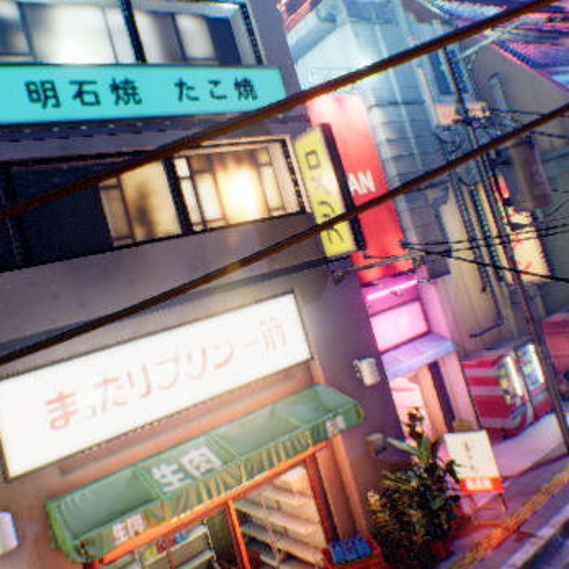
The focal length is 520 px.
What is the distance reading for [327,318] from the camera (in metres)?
10.4

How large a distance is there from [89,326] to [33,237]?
6665 millimetres

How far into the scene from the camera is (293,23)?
2937 centimetres

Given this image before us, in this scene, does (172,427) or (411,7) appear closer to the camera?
(172,427)

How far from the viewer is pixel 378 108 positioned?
47.5 ft

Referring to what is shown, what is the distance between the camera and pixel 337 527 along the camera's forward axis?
1012cm

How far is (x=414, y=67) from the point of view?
15934 millimetres

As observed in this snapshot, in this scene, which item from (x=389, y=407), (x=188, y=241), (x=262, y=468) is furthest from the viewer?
(x=389, y=407)

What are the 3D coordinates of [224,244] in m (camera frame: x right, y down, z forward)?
(-1.10, -0.74, 9.22)

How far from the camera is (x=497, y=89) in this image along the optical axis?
1913 cm

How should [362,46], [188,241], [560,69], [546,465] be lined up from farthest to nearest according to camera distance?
1. [560,69]
2. [362,46]
3. [546,465]
4. [188,241]

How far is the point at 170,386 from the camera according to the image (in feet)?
27.4

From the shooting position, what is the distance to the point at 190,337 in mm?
8668

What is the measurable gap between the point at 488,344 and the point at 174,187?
11.3 metres

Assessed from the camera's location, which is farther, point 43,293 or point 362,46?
point 362,46

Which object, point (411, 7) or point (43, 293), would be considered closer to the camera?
point (43, 293)

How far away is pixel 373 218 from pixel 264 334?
19.0 feet

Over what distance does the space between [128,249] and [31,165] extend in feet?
6.32

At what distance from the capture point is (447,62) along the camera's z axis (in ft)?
42.1

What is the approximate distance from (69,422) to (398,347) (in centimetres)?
966

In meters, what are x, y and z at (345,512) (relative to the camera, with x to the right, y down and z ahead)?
(1.08, 4.21, 10.22)

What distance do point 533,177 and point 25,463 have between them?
1127cm

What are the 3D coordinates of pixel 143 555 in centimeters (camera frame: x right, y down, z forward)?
(-292, 544, 1073)
